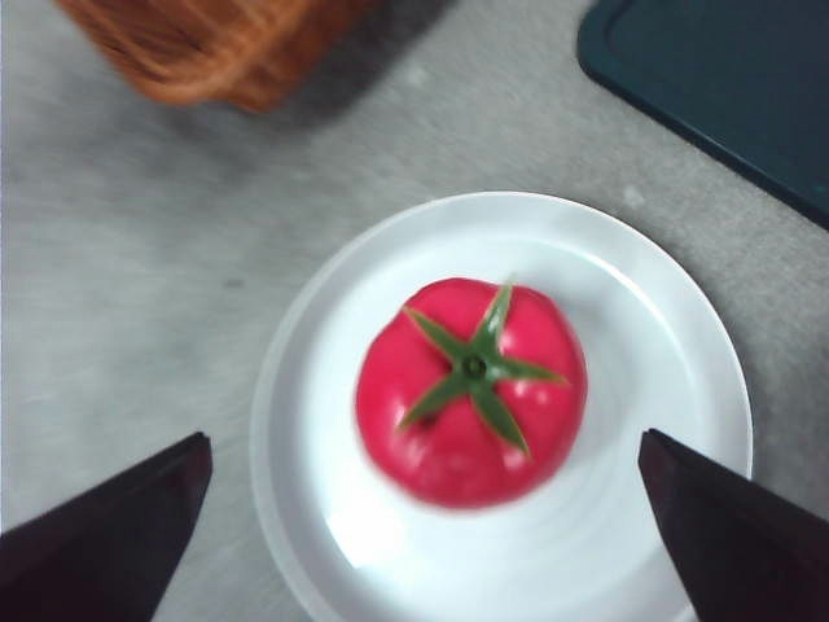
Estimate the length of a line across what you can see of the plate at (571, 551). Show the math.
Physical size ≈ 18.8 cm
Opposite edges: (254, 406), (748, 406)
Size in pixels = 748 − 254 = 494 px
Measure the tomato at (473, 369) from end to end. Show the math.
Physical size ≈ 7.2 cm
Opposite edges: (455, 506), (486, 283)
Size in pixels = √((486 − 455)² + (506 − 283)²) = 225 px
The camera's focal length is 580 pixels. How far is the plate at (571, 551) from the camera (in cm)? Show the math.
Distance = focal length × physical size / size in pixels = 580 × 18.8 / 494 = 22.1 cm
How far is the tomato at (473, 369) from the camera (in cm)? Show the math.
Distance = focal length × physical size / size in pixels = 580 × 7.2 / 225 = 18.6 cm
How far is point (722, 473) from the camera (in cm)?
10.0
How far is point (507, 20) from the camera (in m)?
0.291
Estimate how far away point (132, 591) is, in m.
0.097
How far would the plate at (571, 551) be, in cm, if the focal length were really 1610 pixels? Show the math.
Distance = focal length × physical size / size in pixels = 1610 × 18.8 / 494 = 61.3 cm
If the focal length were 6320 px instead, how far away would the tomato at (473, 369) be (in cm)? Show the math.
Distance = focal length × physical size / size in pixels = 6320 × 7.2 / 225 = 202.2 cm
